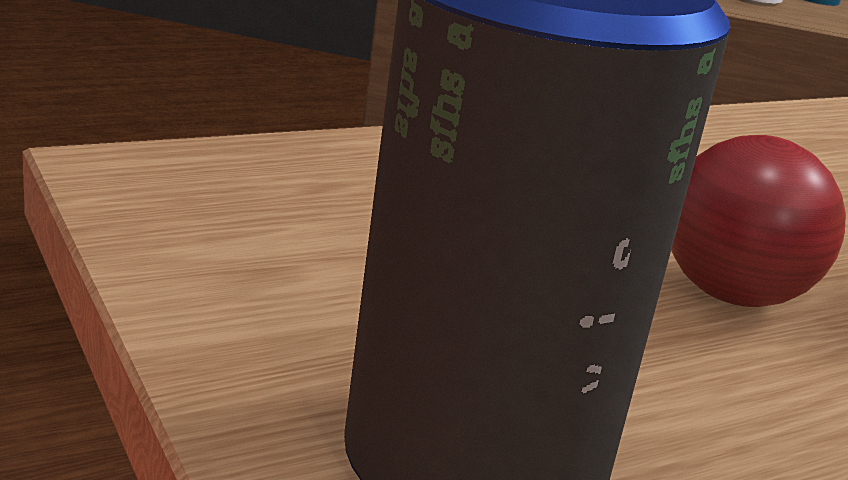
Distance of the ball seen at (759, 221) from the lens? 327 mm.
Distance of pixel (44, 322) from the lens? 1840 mm.
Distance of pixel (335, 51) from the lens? 3407 mm.
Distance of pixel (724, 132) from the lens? 522 mm.
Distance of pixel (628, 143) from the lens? 197 mm.
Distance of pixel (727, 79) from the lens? 1301 mm.
